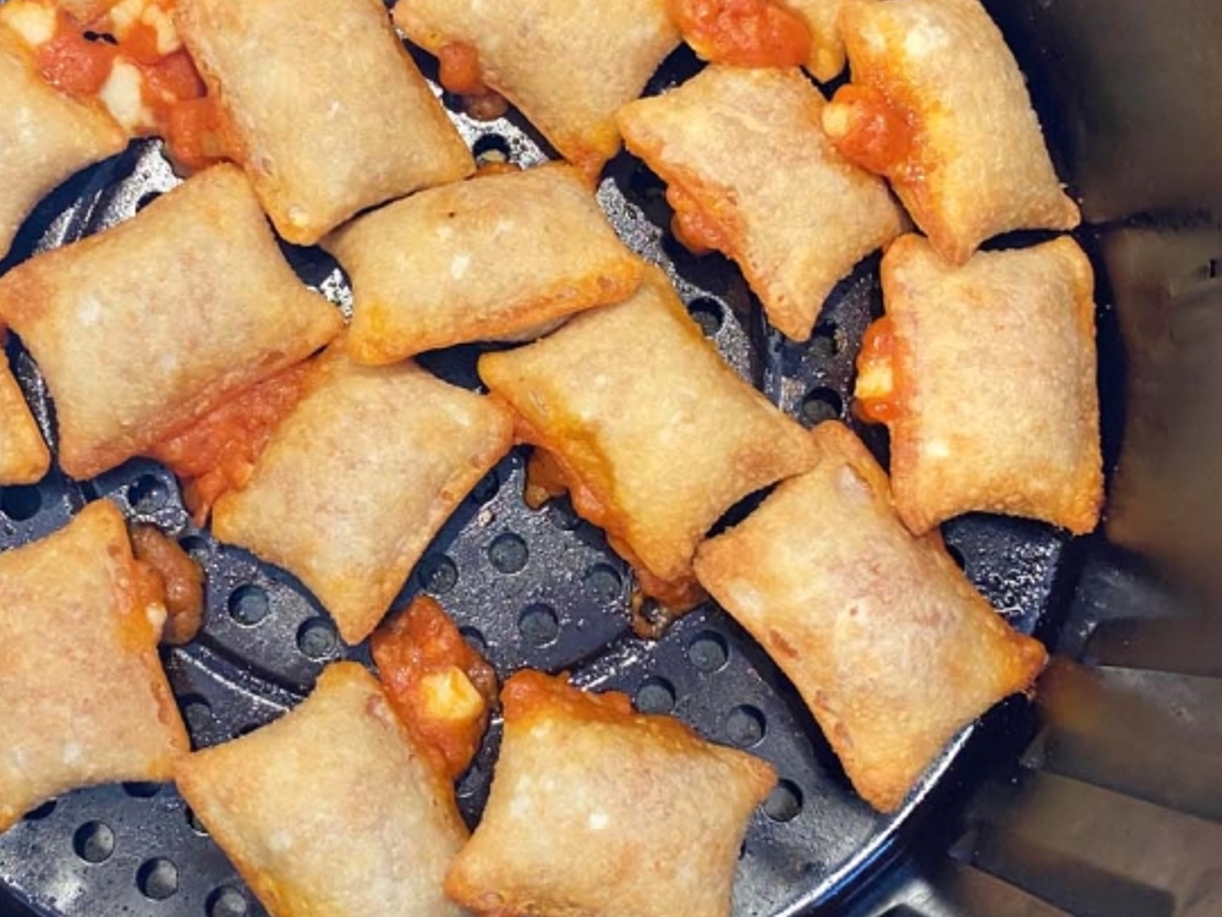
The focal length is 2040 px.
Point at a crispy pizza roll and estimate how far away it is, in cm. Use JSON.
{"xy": [863, 619], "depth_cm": 27.9}
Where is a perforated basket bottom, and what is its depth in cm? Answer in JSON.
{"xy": [287, 638], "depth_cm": 30.2}
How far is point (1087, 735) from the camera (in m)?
0.279
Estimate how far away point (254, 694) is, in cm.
30.2
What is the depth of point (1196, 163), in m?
0.269
